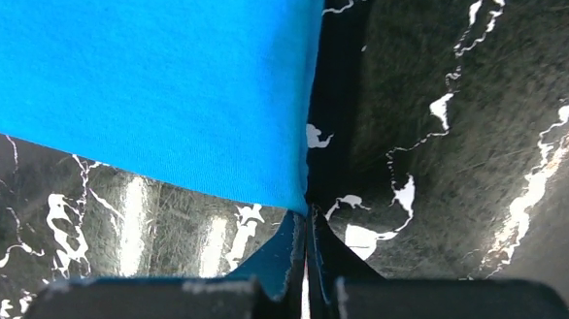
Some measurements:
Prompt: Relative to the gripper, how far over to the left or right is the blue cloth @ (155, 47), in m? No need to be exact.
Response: 0.05 m to the left.

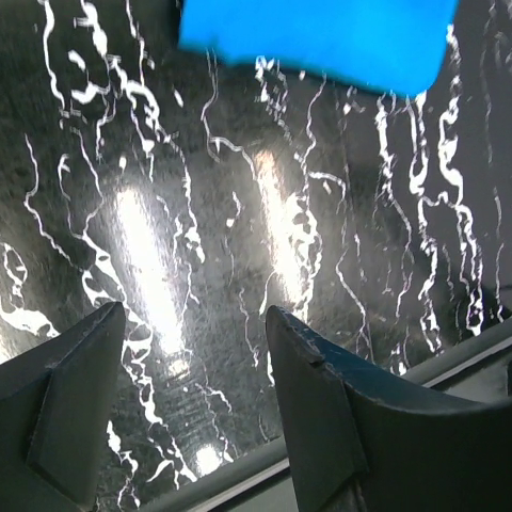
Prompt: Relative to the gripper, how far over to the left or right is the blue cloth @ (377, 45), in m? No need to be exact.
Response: 0.13 m to the right.

